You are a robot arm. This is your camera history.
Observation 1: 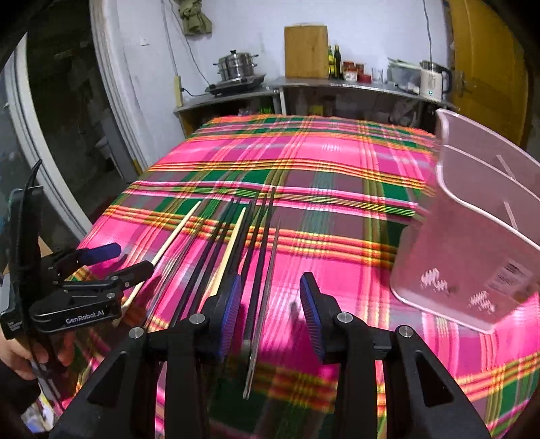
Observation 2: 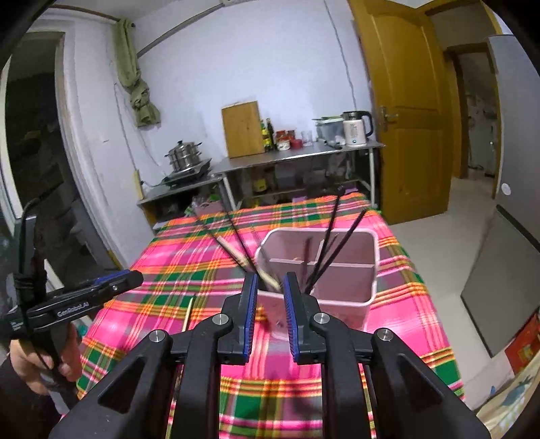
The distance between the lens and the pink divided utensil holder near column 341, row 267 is 23 cm.
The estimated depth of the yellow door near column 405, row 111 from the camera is 108 cm.
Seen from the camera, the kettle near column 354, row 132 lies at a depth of 113 cm.
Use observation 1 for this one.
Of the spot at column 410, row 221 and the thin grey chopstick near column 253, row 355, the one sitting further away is the spot at column 410, row 221.
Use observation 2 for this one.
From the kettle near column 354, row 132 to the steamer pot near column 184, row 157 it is 118 cm.
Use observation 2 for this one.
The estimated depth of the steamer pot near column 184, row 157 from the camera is 138 cm.
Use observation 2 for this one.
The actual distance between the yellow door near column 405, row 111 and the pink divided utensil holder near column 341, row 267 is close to 151 cm.
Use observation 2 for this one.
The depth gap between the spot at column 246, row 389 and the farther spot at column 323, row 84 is 112 cm.
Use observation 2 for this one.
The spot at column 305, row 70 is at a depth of 129 cm.
